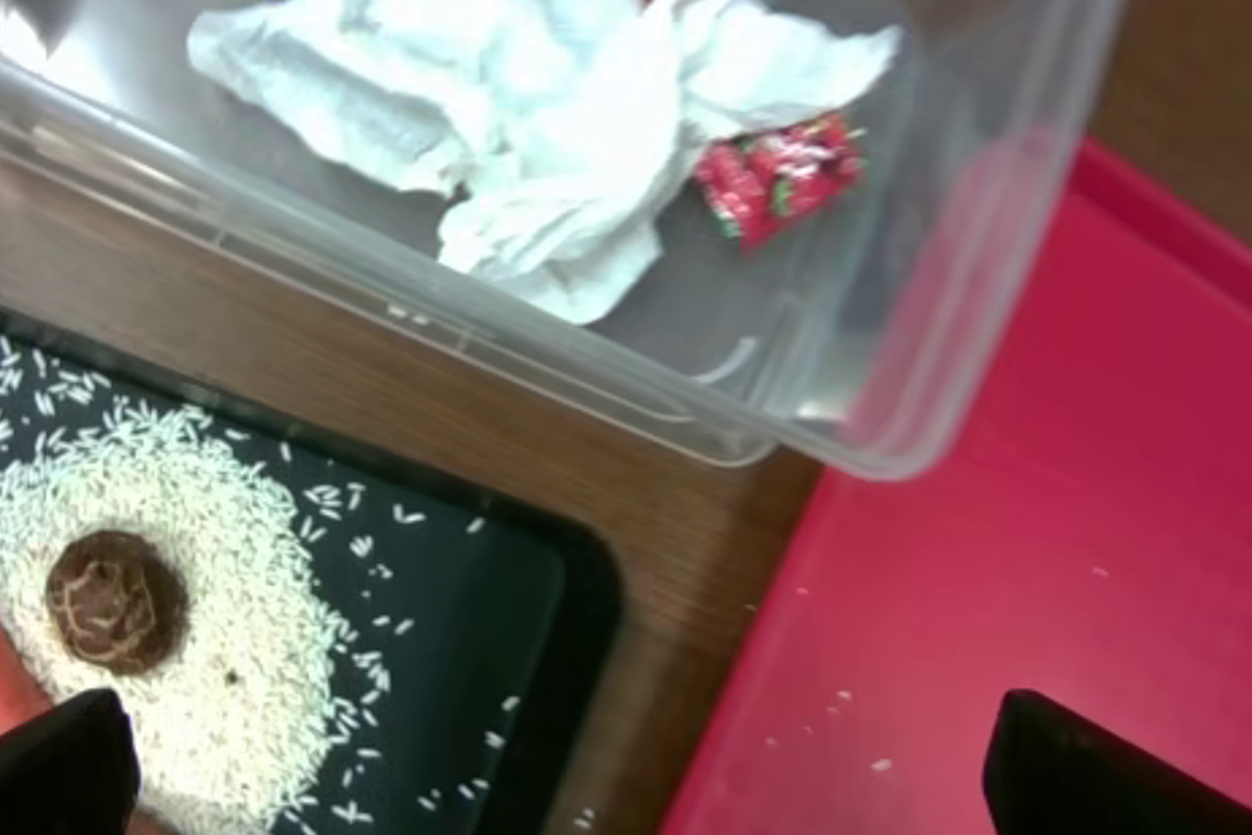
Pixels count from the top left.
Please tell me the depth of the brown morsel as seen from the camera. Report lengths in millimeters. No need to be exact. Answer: 250
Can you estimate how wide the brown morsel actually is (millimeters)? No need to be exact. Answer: 43
